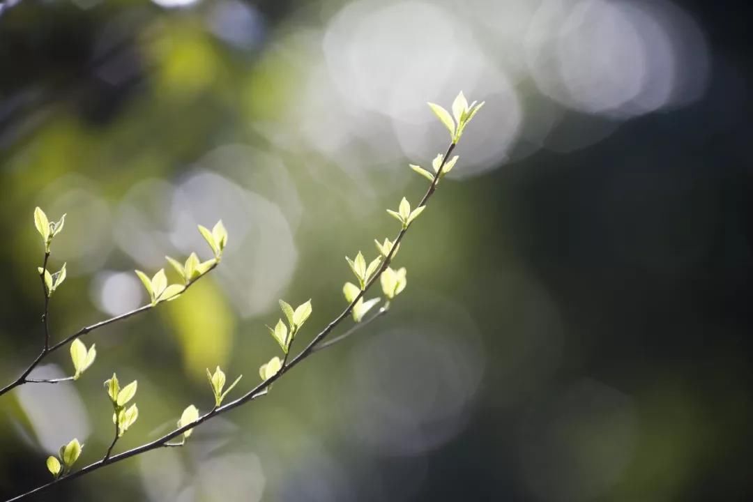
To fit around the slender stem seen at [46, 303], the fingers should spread 0.2 cm.
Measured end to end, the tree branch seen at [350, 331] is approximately 4.5 cm.
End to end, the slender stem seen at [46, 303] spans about 4.6 cm.
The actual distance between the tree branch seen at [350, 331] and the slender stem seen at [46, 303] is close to 15.4 cm.
